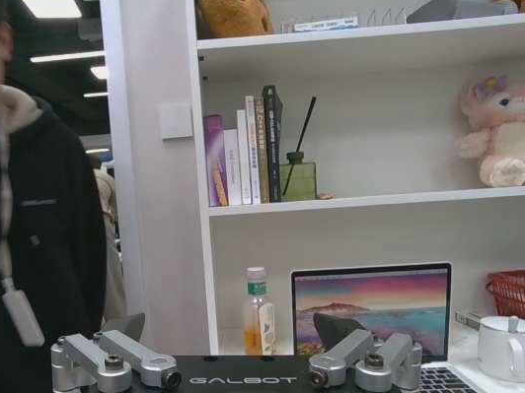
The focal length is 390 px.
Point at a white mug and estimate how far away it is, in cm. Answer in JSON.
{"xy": [501, 333], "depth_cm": 69.5}
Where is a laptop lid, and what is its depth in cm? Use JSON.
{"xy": [392, 298], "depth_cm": 74.3}
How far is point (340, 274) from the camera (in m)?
0.748
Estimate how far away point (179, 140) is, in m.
1.063
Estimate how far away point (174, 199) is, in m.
1.078
